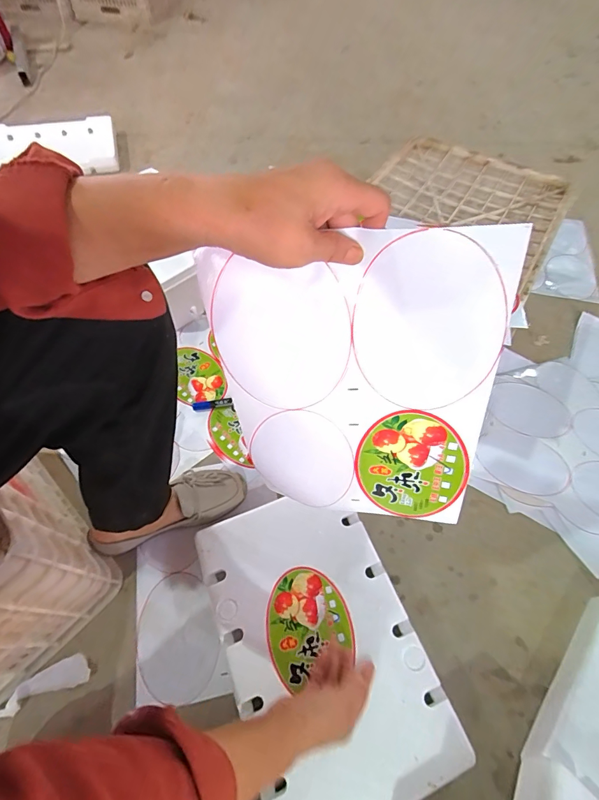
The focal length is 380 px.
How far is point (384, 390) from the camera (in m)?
0.37
